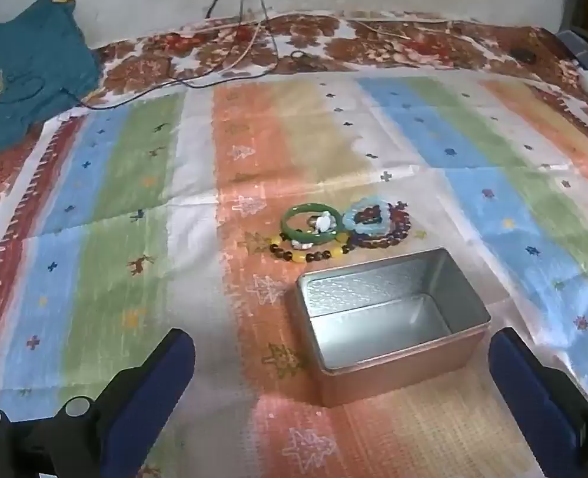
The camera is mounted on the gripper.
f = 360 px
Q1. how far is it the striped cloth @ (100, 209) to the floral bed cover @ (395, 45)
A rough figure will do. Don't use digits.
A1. eight hundred sixty-six millimetres

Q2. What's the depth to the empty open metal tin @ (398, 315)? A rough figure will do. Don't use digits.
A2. three hundred thirty-three millimetres

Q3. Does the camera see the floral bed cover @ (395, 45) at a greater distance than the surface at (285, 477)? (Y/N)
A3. Y

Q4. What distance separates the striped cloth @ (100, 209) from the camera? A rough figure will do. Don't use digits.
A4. four hundred fifty-five millimetres

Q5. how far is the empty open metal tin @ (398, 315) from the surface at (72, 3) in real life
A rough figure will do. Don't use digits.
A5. one thousand two hundred eighteen millimetres

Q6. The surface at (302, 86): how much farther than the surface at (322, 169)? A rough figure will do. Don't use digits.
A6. two hundred twelve millimetres

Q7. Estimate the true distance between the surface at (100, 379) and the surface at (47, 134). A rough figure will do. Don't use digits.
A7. six hundred four millimetres

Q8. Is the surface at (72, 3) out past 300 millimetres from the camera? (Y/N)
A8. Y

